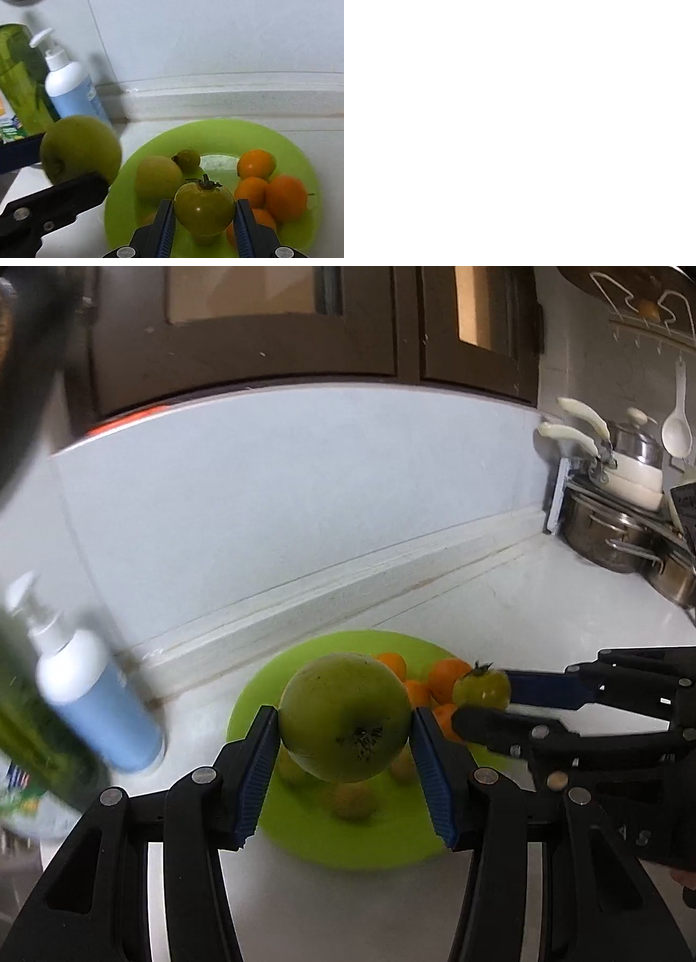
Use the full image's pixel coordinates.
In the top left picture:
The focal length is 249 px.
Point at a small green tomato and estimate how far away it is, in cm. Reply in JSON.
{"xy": [204, 208], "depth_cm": 10.9}
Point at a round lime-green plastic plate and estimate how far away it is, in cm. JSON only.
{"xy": [281, 140], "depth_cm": 27.8}
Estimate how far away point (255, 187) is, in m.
0.222
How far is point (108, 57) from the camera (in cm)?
32.8
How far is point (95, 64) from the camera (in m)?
0.339
